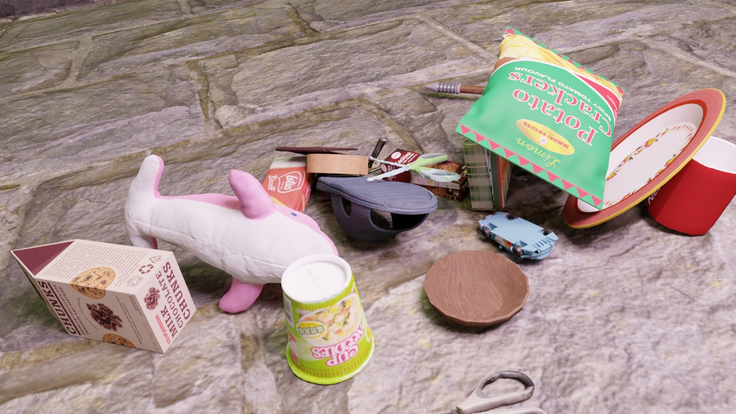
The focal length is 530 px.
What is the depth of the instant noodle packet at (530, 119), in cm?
69.5
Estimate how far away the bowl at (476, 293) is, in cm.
60.5
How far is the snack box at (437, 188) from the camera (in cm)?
82.2
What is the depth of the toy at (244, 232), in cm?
64.0
